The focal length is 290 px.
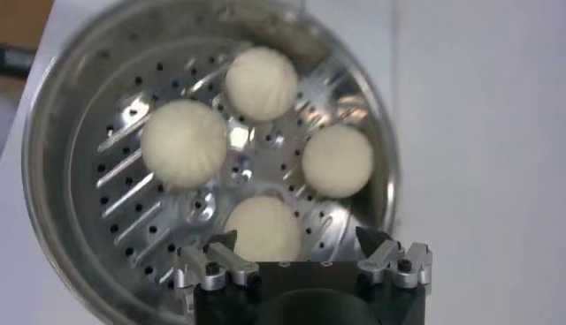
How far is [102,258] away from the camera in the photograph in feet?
0.755

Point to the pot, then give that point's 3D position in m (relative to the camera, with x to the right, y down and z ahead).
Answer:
(53,142), at (-0.159, -0.017, 0.198)

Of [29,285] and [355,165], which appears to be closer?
[355,165]

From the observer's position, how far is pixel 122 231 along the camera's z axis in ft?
0.809

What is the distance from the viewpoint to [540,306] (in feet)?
1.112

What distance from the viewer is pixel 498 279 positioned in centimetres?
38.1

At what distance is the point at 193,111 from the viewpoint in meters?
0.243

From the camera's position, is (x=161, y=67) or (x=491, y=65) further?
(x=491, y=65)

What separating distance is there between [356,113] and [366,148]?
47 mm

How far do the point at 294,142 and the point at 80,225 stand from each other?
21.1 cm

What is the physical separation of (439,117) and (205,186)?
1.415ft

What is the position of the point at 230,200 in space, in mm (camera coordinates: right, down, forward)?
(-54, 32, 289)

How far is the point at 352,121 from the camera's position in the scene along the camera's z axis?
32.1 cm

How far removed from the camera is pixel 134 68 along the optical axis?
26.9 centimetres

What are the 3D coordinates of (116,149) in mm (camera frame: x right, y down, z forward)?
(-151, -16, 258)

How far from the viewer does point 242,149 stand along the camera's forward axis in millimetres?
303

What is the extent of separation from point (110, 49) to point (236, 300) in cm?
22.0

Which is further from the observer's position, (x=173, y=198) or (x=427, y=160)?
(x=427, y=160)
